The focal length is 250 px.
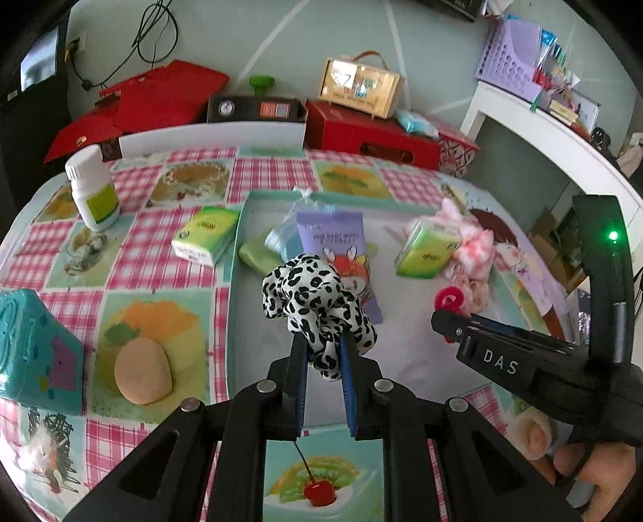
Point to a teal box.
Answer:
(35,353)

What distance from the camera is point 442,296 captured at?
0.177 m

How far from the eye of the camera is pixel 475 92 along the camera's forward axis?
22.88 inches

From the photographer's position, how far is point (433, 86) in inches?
22.99

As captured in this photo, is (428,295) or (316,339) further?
(428,295)

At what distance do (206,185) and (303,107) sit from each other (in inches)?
10.72

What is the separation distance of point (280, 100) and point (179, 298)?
0.415m

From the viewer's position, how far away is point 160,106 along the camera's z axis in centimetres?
31.4

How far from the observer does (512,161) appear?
0.826 metres

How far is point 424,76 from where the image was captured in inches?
21.90

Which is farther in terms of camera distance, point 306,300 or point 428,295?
point 428,295

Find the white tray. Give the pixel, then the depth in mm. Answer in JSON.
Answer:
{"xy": [237, 281], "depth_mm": 189}

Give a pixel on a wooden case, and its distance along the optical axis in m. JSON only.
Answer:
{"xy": [360, 86], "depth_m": 0.488}

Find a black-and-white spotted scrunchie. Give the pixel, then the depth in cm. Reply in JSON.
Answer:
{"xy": [318, 304], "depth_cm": 12.1}

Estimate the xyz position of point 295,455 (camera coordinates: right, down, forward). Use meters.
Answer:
(-0.016, 0.119, 0.132)

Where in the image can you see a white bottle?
(93, 189)

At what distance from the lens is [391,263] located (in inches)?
10.12

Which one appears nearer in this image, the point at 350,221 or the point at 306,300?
the point at 306,300

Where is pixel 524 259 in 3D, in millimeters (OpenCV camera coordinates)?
(362, -31, 327)

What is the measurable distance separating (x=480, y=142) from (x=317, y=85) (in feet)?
2.291

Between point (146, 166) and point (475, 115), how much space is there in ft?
3.063

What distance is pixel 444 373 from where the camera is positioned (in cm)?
18.5

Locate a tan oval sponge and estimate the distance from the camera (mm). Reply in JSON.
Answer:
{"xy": [142, 371], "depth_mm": 132}
